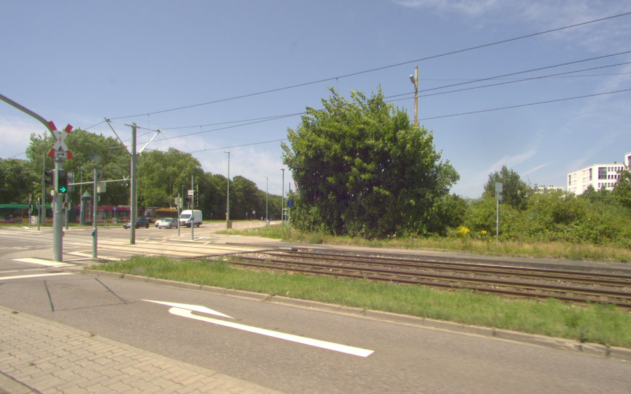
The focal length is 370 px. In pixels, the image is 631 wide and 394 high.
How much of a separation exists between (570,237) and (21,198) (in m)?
92.6

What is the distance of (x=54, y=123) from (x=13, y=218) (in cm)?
6262

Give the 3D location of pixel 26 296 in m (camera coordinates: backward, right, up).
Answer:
(-6.99, -5.31, -1.76)

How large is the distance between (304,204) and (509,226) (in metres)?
14.1

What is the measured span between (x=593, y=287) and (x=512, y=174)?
68.6m

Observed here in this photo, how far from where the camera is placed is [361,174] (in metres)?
25.1

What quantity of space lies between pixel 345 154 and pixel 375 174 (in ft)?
8.01

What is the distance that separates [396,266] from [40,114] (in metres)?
13.6

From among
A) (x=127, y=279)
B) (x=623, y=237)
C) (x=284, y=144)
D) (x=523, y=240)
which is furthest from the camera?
(x=284, y=144)

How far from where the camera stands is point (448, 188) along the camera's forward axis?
81.5 ft

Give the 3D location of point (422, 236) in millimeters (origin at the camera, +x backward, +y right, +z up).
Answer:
(-23203, 6794, -2413)

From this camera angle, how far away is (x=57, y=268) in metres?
11.7

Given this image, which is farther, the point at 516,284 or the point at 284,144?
the point at 284,144

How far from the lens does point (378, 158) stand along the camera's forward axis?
2333 centimetres

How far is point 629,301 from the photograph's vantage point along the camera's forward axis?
823 centimetres

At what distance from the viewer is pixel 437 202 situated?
2308 centimetres

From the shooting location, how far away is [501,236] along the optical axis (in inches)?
823

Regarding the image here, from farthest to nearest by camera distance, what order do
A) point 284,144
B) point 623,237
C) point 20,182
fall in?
1. point 20,182
2. point 284,144
3. point 623,237

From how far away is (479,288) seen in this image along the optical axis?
9.83 meters

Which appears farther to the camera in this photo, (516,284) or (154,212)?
(154,212)

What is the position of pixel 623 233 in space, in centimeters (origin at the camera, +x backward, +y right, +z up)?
(-1758, 1495, -169)

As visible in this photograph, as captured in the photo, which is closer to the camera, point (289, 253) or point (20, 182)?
point (289, 253)

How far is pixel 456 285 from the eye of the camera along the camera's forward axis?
33.4 ft
